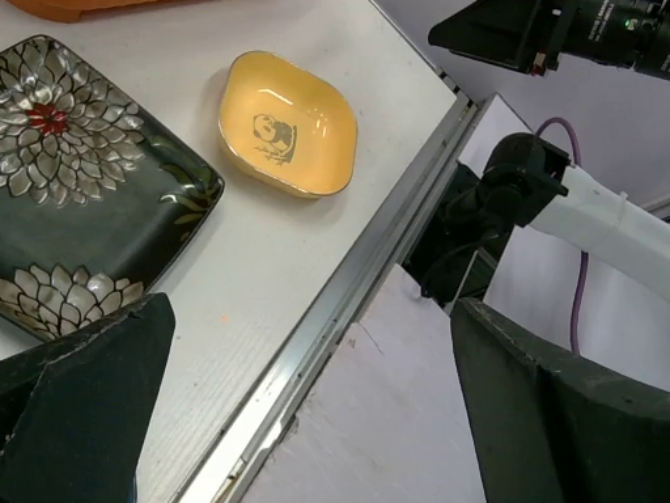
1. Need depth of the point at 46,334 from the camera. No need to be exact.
Around 32 cm.
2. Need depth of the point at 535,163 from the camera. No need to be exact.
Around 50 cm.
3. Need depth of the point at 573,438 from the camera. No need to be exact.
Around 8 cm.
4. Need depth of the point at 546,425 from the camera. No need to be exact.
Around 8 cm.
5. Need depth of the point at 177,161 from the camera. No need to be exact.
Around 42 cm.
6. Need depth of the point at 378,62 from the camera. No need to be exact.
Around 67 cm.
